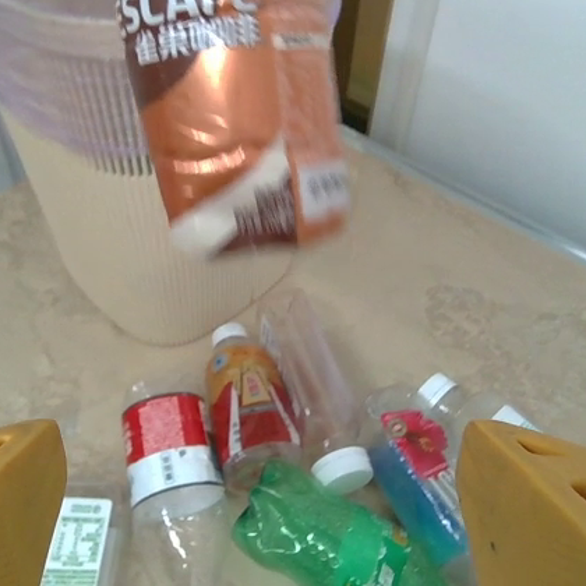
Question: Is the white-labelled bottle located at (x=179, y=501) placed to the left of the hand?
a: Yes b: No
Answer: a

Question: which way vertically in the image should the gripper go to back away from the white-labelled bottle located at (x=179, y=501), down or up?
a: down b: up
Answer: b

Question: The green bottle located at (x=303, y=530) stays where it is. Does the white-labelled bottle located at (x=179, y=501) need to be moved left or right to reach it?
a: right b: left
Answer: a

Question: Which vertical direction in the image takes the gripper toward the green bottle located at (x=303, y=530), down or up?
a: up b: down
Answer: b

